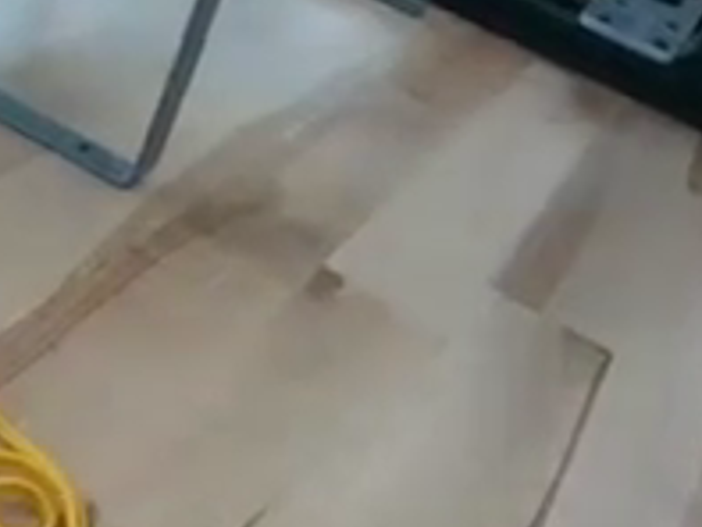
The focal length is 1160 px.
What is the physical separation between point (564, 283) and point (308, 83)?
137 millimetres

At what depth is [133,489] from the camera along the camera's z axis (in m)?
0.24

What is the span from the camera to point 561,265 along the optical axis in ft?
1.41

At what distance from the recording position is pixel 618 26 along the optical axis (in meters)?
0.65

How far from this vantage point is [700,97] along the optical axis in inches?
24.81

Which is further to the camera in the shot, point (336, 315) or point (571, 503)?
point (336, 315)

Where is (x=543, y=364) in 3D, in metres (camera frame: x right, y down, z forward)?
(0.055, 0.031, 0.362)

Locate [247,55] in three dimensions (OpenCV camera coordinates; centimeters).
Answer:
(-4.4, -8.4, 48.8)

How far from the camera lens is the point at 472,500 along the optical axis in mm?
288

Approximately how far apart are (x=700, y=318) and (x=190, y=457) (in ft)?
0.78

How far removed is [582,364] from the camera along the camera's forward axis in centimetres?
37.2

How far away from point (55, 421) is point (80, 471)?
0.02m

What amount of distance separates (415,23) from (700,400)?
29.0cm

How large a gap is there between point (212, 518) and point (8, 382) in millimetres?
55

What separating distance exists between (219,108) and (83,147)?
8.2cm

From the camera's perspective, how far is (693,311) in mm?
440

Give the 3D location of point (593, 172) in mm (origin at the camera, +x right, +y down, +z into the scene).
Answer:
(95, -35, 520)

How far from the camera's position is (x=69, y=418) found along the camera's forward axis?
0.819 ft

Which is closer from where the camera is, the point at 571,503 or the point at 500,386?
the point at 571,503

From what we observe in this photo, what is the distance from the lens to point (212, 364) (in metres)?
0.29
